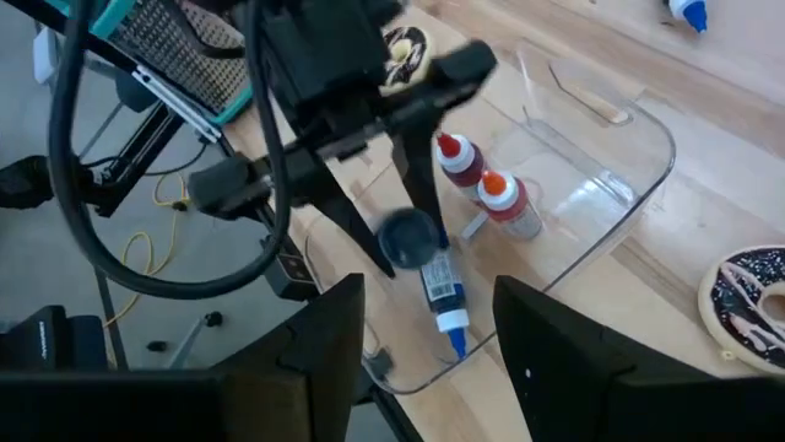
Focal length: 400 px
Should the TCP slide left or right to align with the chocolate donut near (742, 284)? Reply in plain English. Answer: Right!
Compute the distance along the gripper's forward axis from the finger tips to the chocolate donut near (742, 284). Answer in centimetres. Reply in plain English. Answer: About 13.8 centimeters along the axis.
For alignment with the white cap near (450, 319), how should the TCP move across and up or down in its own frame? Answer in centimetres. Reply in plain English. Answer: Needs 3.9 centimeters right and 14.5 centimeters down to point at the white cap near (450, 319).
